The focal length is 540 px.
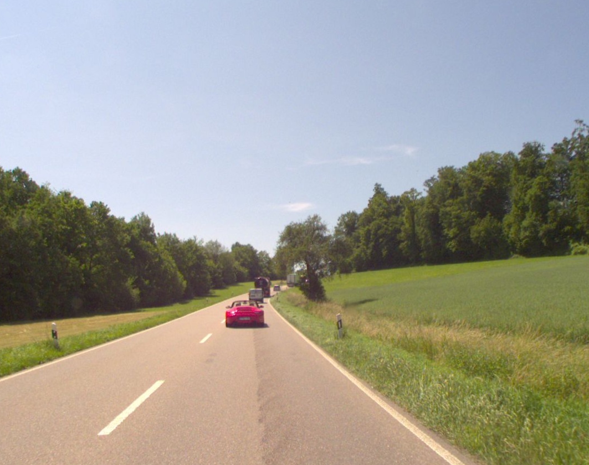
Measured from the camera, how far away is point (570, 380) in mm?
9945

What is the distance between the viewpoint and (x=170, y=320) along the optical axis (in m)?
34.3

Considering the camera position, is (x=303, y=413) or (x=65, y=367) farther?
(x=65, y=367)

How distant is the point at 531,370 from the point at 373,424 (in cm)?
614

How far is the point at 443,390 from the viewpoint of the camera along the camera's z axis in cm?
696

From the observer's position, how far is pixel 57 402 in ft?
25.2

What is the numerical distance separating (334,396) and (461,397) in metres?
2.12

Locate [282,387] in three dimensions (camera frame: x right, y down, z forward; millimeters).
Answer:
(-238, 2551, 8751)

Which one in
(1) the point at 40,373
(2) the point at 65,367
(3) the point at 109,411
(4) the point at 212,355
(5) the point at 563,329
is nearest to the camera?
(3) the point at 109,411

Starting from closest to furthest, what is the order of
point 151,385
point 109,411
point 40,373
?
point 109,411
point 151,385
point 40,373

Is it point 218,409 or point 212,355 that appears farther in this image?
point 212,355

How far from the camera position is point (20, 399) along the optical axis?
791 cm

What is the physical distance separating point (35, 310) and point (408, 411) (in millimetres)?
71641

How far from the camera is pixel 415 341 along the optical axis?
1758 centimetres

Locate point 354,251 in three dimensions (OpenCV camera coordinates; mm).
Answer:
(7088, 2497, 68193)

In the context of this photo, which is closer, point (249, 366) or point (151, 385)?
point (151, 385)

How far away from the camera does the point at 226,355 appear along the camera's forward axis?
13498 mm

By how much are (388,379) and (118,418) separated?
460 centimetres

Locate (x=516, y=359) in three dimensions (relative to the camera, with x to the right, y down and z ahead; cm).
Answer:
(483, 281, 1218)

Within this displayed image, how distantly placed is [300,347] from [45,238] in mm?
67022

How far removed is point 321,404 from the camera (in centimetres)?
747

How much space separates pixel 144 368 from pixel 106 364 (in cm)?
155

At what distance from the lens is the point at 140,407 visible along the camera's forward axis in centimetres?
704
